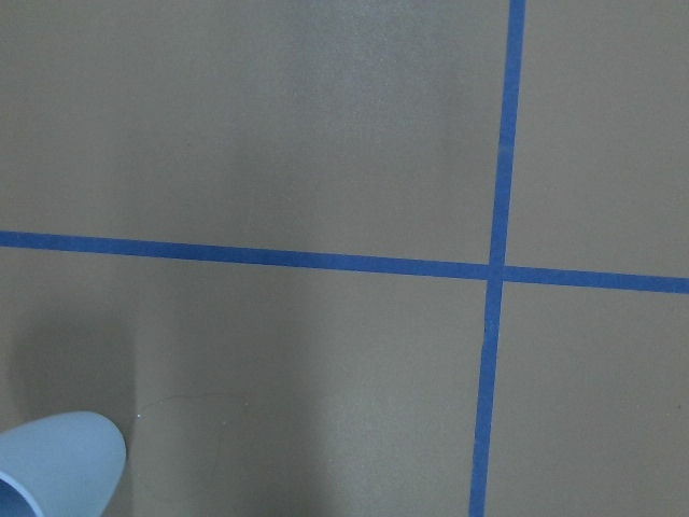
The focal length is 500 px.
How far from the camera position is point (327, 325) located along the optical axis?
0.321 meters

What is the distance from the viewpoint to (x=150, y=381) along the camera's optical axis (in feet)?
1.055

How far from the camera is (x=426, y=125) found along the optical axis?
316 millimetres

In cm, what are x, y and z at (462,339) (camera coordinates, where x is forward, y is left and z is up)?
(32.1, -7.6, -5.4)

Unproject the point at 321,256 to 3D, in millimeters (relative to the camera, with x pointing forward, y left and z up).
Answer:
(319, 15, 0)

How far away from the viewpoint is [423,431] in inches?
12.74

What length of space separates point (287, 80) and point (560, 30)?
0.175 metres

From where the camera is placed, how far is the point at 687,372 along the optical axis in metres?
0.323

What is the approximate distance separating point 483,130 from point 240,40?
0.164 m

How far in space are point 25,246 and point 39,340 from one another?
2.43 inches

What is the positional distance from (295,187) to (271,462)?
0.588ft

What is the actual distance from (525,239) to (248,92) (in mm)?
201

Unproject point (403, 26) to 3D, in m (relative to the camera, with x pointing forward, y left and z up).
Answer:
(0.314, -0.037, 0.145)

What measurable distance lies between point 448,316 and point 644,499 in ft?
0.586

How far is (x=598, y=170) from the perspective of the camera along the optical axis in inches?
12.50

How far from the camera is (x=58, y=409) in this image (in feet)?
1.055

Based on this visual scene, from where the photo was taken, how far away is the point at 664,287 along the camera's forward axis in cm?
32.1

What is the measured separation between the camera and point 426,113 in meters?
0.316
